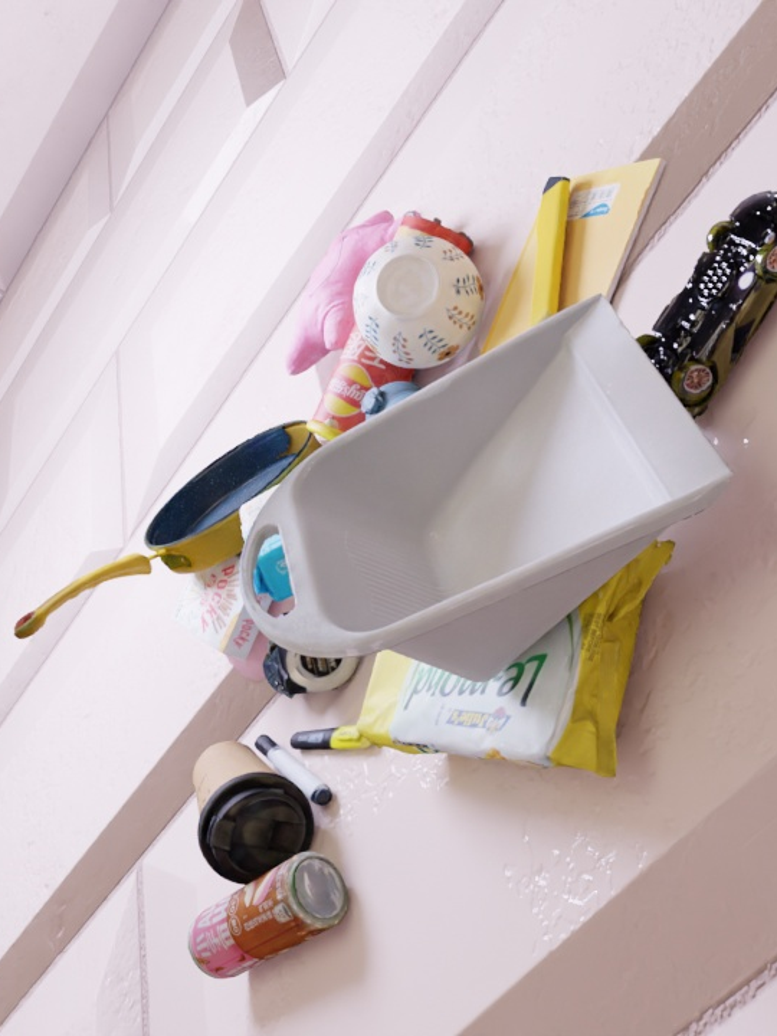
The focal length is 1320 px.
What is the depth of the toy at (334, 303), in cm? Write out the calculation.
Edges: (372, 216), (301, 373)
True size across the line of sight ≈ 17.0 cm
Size in pixels = √((372 - 301)² + (373 - 216)²) = 172 px
Distance = focal length × true size / size in pixels = 1320 × 17.0 / 172 = 130.5 cm
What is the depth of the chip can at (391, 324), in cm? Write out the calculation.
Edges: (412, 212), (349, 429)
True size across the line of sight ≈ 20.3 cm
Size in pixels = √((412 - 349)² + (429 - 212)²) = 226 px
Distance = focal length × true size / size in pixels = 1320 × 20.3 / 226 = 118.6 cm
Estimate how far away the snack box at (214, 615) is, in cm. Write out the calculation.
Edges: (213, 567), (240, 659)
True size across the line of sight ≈ 9.0 cm
Size in pixels = √((240 - 213)² + (659 - 567)²) = 96 px
Distance = focal length × true size / size in pixels = 1320 × 9.0 / 96 = 123.8 cm
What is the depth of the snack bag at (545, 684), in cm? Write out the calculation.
Edges: (332, 746), (673, 544)
True size across the line of sight ≈ 25.9 cm
Size in pixels = √((673 - 332)² + (746 - 544)²) = 396 px
Distance = focal length × true size / size in pixels = 1320 × 25.9 / 396 = 86.3 cm
